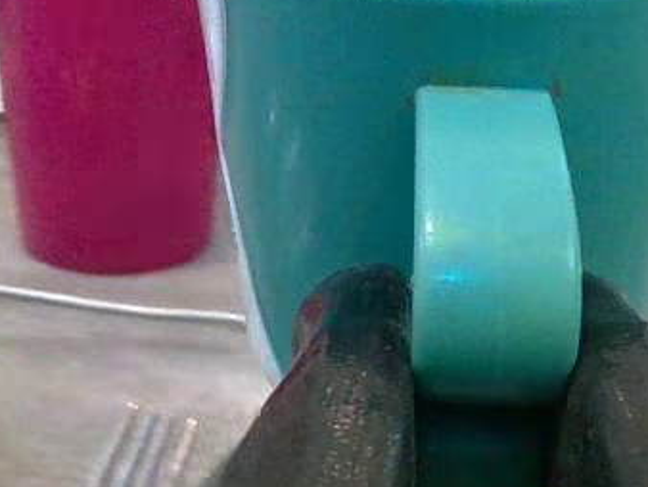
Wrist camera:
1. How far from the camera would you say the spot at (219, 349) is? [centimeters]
I'd estimate 28.9 centimeters.
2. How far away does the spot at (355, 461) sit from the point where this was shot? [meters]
I'd estimate 0.059 meters.
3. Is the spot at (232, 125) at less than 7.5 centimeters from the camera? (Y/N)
N
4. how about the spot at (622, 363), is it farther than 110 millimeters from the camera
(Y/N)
N
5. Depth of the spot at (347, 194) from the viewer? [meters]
The depth is 0.103 meters.
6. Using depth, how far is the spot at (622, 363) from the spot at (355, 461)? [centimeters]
I get 2.6 centimeters.
